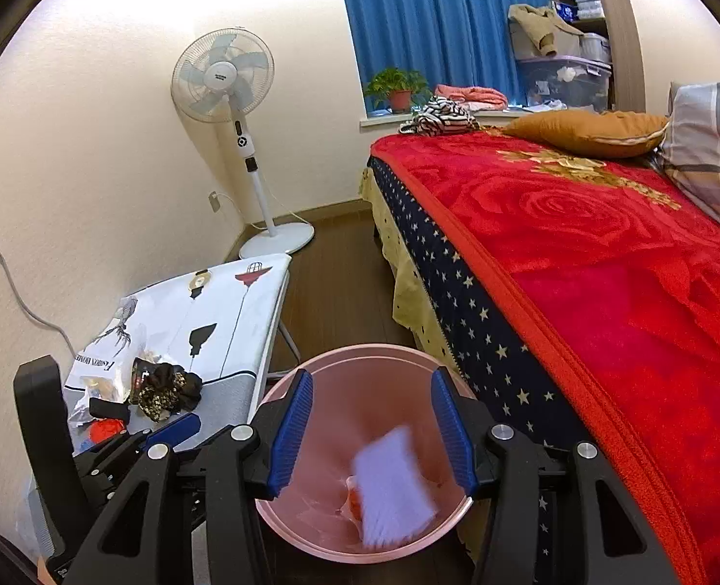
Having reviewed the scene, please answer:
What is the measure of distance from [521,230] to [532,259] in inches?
1.90

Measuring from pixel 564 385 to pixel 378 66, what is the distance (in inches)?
85.05

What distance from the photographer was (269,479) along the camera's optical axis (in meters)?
0.06

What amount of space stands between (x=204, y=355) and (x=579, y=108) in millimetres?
2274

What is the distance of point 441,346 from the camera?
1.167 feet

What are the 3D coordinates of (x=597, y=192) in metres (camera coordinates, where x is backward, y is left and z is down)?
(-0.309, -0.338, -0.149)

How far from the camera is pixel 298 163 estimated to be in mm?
1411

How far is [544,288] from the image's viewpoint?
19.2 centimetres

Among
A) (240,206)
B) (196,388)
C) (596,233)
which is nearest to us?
(596,233)

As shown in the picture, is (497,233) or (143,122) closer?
(497,233)

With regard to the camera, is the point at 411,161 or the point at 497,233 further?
the point at 411,161

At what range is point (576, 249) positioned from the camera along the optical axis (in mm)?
210

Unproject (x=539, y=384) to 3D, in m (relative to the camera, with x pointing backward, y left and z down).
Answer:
(-0.152, -0.109, 0.055)

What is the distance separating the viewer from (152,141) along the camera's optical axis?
0.75 meters

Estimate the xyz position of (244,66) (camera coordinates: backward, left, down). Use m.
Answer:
(-0.859, 0.460, -0.894)

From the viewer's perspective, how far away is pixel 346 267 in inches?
47.16

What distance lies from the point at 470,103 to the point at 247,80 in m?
1.12

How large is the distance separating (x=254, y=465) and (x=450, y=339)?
0.908 ft

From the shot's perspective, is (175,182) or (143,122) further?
(175,182)

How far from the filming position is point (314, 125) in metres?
1.31

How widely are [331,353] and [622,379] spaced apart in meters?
0.30

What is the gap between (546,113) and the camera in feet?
1.85

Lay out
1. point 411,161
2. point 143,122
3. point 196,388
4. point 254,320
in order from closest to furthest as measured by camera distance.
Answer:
point 196,388 → point 254,320 → point 411,161 → point 143,122
